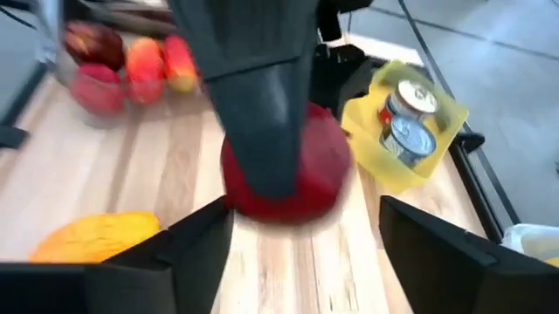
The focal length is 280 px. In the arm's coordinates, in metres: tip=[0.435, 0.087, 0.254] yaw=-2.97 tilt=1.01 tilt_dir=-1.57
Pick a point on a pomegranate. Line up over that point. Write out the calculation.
Pomegranate: pixel (325, 166)
Going straight down, the gripper lands at: (307, 206)
Error right in the picture ≈ -0.004 m
Error up in the picture ≈ 0.000 m
Picture right, in the arm's axes = (cos(yaw), sin(yaw)) = (cos(-2.97), sin(-2.97)) = (-0.985, -0.171)
Picture up, in the arm's axes = (-sin(yaw), cos(yaw)) = (0.171, -0.985)
Move = error right · picture right + error up · picture up = -0.004 · (-0.985, -0.171) + 0.000 · (0.171, -0.985) = (0.004, 0.001) m
Goal = tip + move = (0.435, 0.087) + (0.004, 0.001) = (0.439, 0.088) m
Length of the move = √(0.004² + 0.001²) = 0.004 m
Lined up already (within 0.02 m)? 0.004 < 0.02, so yes
